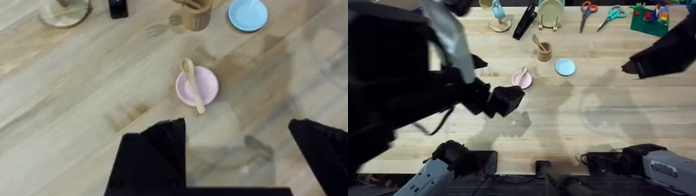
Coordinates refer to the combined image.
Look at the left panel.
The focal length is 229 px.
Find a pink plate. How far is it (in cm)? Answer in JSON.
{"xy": [208, 86], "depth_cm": 43.2}
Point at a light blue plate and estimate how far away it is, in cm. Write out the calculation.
Pixel: (249, 14)
Opposite edges: (227, 14), (268, 14)
Apparent size = 268 - 227 = 41 px
Real size ≈ 8.2 cm
Distance from the camera = focal length · real size / apparent size = 229 · 8.2 / 41 = 45.8 cm
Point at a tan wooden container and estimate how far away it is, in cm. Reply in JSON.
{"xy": [195, 15], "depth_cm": 41.9}
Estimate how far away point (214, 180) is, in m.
0.395
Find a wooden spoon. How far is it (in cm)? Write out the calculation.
Pixel: (194, 91)
Opposite edges: (185, 58), (201, 114)
Apparent size = √((201 - 185)² + (114 - 58)²) = 58 px
Real size ≈ 11.1 cm
Distance from the camera = focal length · real size / apparent size = 229 · 11.1 / 58 = 43.8 cm
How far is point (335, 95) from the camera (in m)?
0.435
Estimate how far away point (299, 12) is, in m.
0.479
